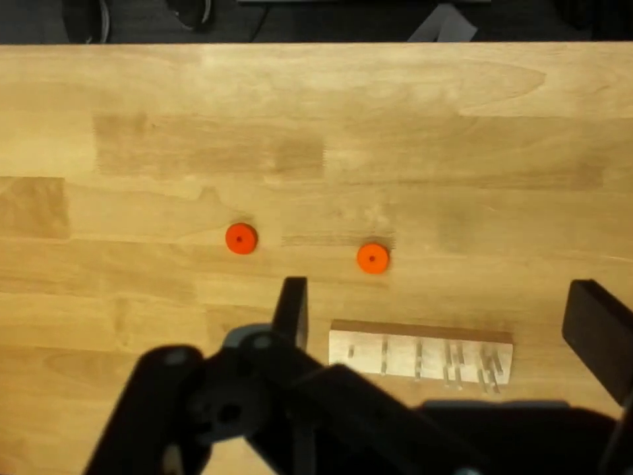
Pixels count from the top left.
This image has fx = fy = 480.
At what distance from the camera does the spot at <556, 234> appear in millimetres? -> Roughly 515 millimetres.
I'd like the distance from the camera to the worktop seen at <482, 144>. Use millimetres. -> Maybe 505 millimetres.
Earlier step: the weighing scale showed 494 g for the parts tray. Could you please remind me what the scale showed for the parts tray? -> The scale showed 494 g for the parts tray.
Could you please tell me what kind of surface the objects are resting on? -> A light wooden tabletop.
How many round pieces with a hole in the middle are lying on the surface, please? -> Two round pieces.
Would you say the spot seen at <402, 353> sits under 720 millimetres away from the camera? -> Yes.
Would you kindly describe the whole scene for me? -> The photo looks down on a light wooden tabletop with two orange-red round pieces lying apart from each other. Near them is a wooden block with upright pegs, and dark gripper parts show along the bottom and right. Beyond the far edge of the table there is a dark floor with what look like shoes.
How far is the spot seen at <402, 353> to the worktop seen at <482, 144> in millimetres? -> It comes to 259 millimetres.
